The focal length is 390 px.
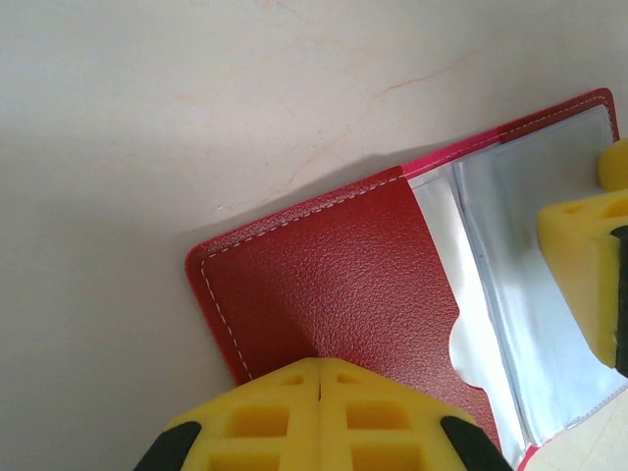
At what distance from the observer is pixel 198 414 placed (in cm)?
6.5

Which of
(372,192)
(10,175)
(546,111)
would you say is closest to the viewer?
(10,175)

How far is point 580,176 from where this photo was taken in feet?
0.437

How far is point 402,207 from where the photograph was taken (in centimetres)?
10.3

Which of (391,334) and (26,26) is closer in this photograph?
(26,26)

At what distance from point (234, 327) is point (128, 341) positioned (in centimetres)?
2.2

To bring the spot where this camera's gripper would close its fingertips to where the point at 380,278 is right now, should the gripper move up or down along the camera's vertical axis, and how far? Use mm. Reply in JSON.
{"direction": "up", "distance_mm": 24}

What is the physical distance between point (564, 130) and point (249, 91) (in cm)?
10.8

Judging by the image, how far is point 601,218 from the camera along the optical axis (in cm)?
8.8

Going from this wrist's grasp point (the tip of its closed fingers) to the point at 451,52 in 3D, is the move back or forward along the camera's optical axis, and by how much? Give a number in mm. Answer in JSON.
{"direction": "forward", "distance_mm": 20}

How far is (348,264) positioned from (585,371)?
0.334 ft

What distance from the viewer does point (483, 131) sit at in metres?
0.119

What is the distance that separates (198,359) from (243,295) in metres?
0.017

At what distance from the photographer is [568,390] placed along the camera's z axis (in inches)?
5.14

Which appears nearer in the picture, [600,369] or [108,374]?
[108,374]

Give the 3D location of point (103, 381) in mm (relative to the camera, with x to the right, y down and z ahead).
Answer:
(-43, 30, 78)

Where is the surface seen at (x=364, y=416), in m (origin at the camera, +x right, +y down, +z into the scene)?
(0.009, 0.033, 0.070)

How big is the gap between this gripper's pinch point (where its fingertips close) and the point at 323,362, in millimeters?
9

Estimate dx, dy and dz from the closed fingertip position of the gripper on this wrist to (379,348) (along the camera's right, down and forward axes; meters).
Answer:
(0.015, -0.005, 0.007)

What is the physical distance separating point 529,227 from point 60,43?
0.131m

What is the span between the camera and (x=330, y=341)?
0.311 ft

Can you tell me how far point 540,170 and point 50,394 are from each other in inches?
5.70

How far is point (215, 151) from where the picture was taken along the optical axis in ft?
0.282

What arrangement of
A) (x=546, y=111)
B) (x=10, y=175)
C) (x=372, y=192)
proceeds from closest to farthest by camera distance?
(x=10, y=175), (x=372, y=192), (x=546, y=111)

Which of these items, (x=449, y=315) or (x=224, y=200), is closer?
(x=224, y=200)

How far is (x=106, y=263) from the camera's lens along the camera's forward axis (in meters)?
0.078

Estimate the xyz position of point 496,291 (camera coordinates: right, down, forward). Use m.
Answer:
(0.055, 0.017, 0.116)
